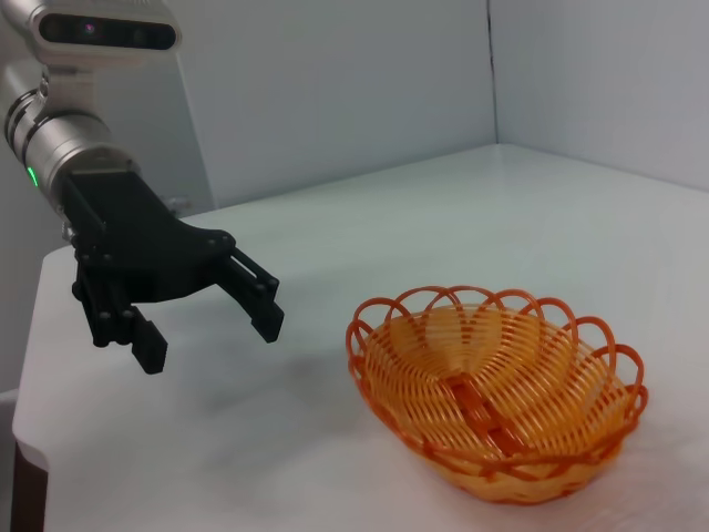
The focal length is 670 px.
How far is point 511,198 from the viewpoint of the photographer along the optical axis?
2.265 feet

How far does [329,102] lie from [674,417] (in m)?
0.622

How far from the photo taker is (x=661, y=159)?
66.3cm

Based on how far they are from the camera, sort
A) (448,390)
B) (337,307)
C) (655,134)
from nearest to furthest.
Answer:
1. (448,390)
2. (337,307)
3. (655,134)

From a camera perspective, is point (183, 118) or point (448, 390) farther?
point (183, 118)

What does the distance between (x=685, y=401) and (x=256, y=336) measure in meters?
0.282

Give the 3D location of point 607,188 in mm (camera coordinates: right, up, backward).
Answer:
(245, 78, -673)

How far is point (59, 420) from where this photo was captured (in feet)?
1.384

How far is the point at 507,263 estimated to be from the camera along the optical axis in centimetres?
53.9

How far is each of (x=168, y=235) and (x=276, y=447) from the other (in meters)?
0.132

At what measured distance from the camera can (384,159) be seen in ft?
2.950

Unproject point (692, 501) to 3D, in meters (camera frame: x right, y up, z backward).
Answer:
(0.137, -0.097, -0.279)

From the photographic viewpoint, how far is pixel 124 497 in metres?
0.343

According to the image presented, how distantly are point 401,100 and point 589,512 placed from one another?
2.235 ft

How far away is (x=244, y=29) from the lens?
79.3 centimetres

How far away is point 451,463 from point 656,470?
100 millimetres

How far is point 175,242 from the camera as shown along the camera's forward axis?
376 mm

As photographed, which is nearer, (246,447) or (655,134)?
(246,447)

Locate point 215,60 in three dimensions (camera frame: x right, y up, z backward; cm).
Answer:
(-17.2, 24.4, -79.5)

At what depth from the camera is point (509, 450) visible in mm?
315

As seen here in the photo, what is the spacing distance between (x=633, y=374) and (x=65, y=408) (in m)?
0.346

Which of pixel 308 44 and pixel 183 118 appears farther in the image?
pixel 183 118

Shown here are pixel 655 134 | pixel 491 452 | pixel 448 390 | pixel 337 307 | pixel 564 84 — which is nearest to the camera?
pixel 491 452
